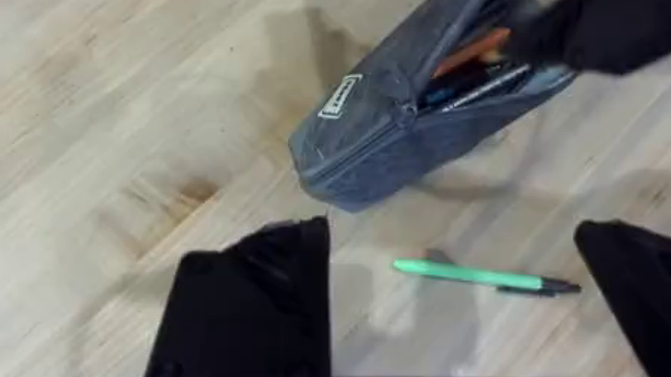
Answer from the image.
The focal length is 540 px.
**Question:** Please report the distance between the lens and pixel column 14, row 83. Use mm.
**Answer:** 380 mm.

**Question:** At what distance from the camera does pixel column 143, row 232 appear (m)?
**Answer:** 0.37 m.

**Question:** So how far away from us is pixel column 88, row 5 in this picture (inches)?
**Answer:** 16 in.

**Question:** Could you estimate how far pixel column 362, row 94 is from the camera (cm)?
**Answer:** 34 cm.

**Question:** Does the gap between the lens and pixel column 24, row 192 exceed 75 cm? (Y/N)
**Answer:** N.

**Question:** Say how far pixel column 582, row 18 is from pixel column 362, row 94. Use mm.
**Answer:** 148 mm.

